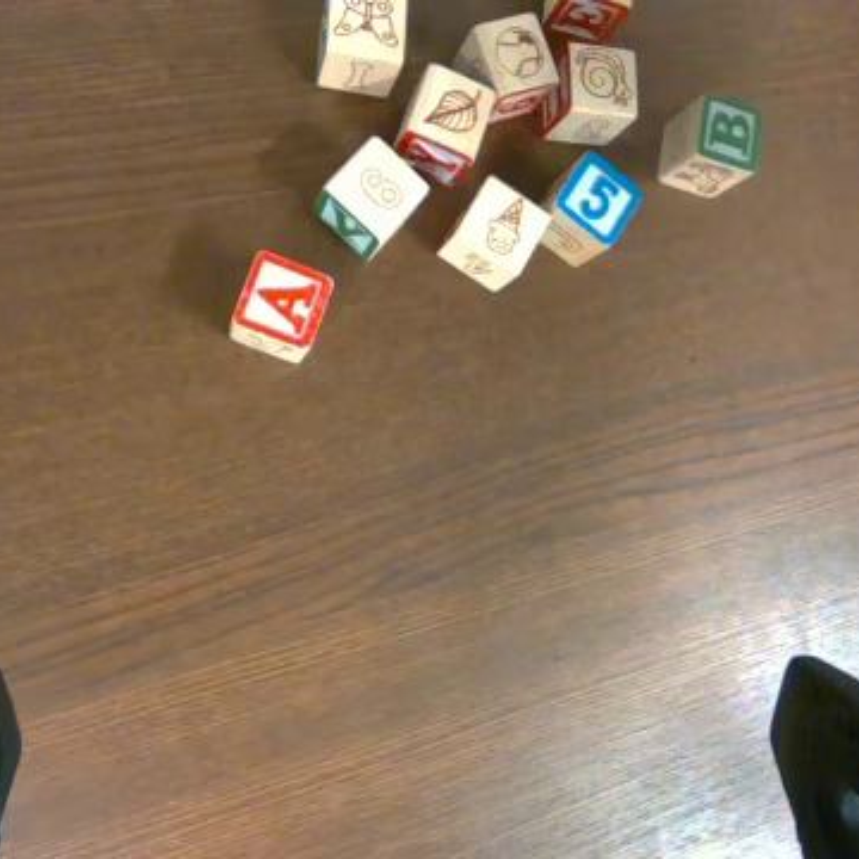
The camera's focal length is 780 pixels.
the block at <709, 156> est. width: 41mm
